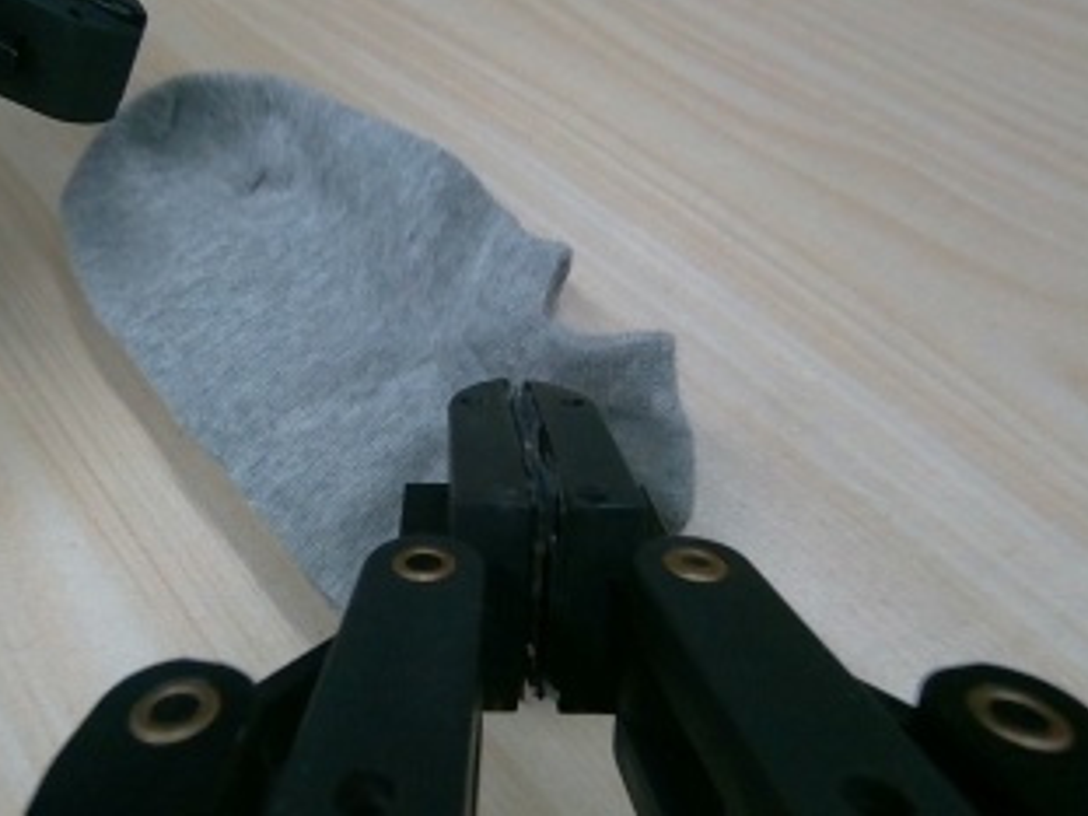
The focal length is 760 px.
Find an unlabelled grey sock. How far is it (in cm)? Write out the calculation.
Pixel: (320, 285)
Opposite edges: (225, 466), (514, 222)
Apparent size = √((514 - 225)² + (466 - 222)²) = 378 px
Actual size ≈ 7.4 cm
Distance = focal length × actual size / apparent size = 760 × 7.4 / 378 = 14.9 cm
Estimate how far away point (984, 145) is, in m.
0.185
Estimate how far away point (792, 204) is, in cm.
18.1
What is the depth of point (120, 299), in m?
0.169
